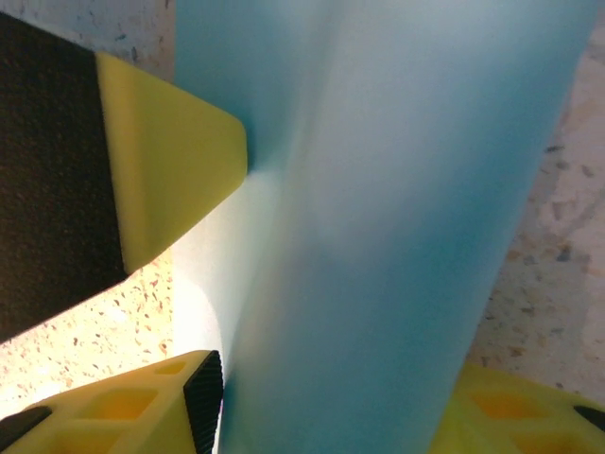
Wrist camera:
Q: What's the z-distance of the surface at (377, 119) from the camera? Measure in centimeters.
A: Depth: 7 centimeters.
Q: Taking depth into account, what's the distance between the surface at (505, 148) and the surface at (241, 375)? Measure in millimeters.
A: Estimated: 82 millimeters.
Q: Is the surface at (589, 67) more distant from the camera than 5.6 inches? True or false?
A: False
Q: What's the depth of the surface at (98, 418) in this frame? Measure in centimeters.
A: It's roughly 6 centimeters from the lens.
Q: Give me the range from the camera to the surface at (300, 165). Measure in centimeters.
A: The surface at (300, 165) sits about 8 centimeters away.
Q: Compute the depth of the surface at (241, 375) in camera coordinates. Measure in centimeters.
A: 10 centimeters, roughly.
